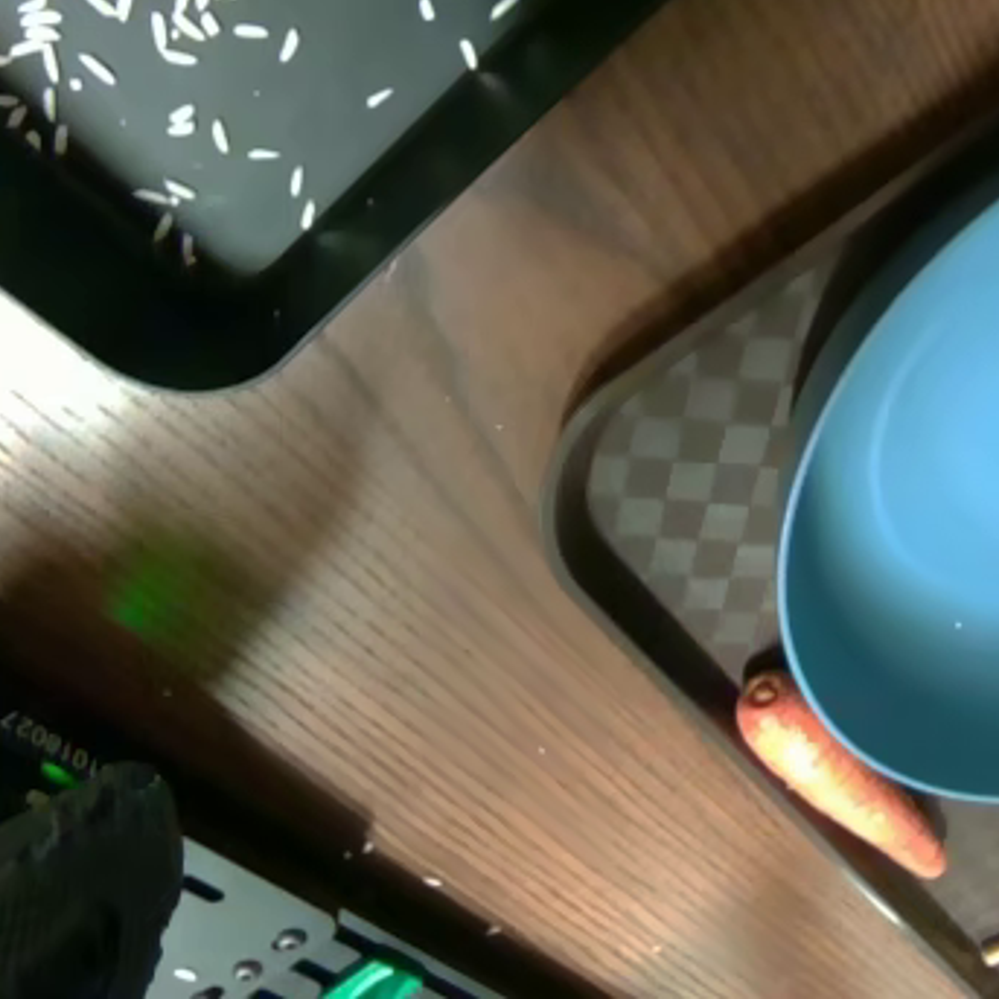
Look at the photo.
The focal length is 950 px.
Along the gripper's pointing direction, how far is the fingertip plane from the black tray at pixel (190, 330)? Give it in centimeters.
12.0 cm
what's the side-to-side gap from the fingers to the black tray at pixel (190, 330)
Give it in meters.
left 0.088 m
